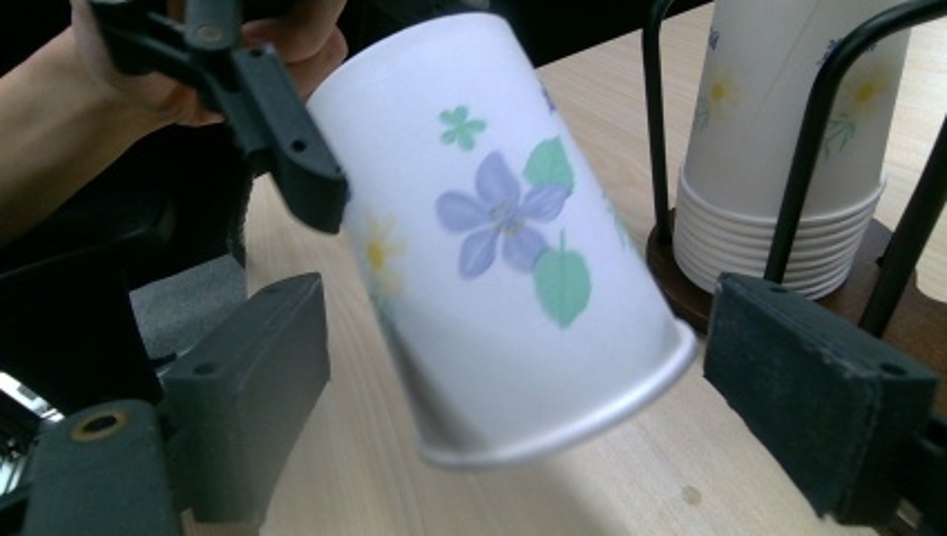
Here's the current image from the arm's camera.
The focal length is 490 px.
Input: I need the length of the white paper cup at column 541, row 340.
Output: Around 7.0cm
